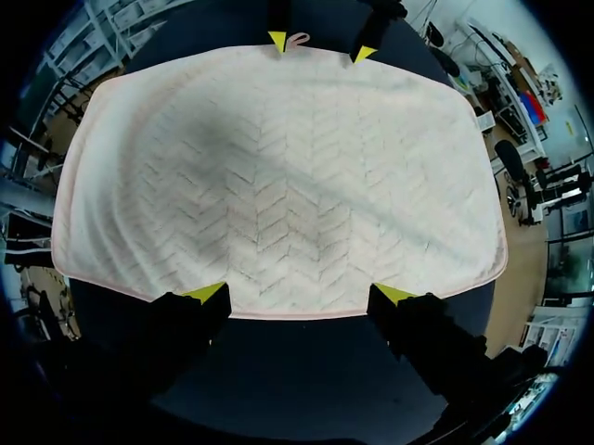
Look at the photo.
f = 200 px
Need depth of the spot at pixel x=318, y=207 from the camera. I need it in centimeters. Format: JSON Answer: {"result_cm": 17.1}
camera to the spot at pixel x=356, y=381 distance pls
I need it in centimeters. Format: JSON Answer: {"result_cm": 15.3}
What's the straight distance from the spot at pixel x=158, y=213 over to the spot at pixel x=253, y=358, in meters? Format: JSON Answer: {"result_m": 0.169}
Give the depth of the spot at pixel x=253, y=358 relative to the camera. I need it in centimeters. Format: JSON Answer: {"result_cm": 14.8}
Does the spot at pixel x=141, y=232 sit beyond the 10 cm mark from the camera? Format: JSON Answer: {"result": true}
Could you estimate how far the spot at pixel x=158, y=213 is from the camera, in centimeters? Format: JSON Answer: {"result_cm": 15.7}
